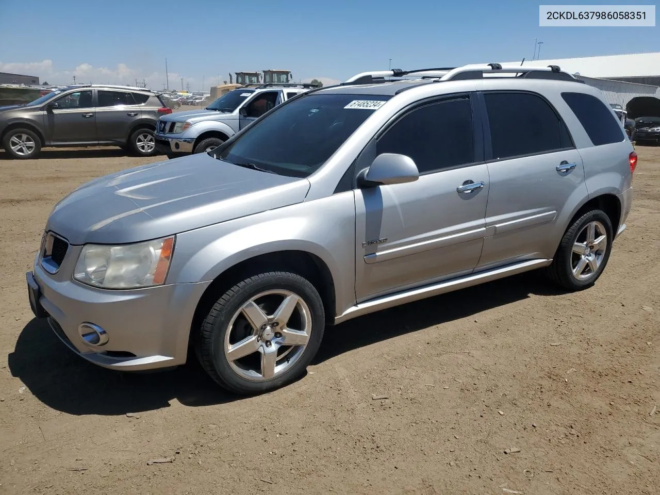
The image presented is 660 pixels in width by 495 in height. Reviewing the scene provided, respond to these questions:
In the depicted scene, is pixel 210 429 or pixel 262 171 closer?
pixel 210 429

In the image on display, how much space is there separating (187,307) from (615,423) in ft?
8.01

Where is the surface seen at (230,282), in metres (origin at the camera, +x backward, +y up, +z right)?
(-3.11, -0.19, -0.55)

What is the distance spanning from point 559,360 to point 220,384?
89.6 inches

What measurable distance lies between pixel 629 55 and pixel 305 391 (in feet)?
150

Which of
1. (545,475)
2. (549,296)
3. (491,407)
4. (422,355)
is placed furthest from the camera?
(549,296)

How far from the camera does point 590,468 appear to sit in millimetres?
2740

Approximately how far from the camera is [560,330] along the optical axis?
4.29m

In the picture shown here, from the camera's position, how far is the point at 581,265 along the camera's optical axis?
16.2 ft

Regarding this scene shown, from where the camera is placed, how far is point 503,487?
2.61 metres

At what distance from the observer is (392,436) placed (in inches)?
117

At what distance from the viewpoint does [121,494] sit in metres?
2.54

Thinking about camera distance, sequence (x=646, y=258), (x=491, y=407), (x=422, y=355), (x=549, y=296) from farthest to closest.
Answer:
(x=646, y=258) → (x=549, y=296) → (x=422, y=355) → (x=491, y=407)

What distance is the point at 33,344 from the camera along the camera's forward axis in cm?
390

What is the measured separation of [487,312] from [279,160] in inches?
84.5

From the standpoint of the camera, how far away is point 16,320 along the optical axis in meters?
4.27

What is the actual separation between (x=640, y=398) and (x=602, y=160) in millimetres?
2208

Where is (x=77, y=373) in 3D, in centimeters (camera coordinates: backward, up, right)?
(-353, -79, -159)

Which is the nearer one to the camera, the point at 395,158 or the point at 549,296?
the point at 395,158

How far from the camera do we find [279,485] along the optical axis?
260 centimetres

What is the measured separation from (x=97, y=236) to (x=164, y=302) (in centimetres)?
51

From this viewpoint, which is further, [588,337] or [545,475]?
[588,337]

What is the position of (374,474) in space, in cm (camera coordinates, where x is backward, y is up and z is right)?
(-269, -109, 21)
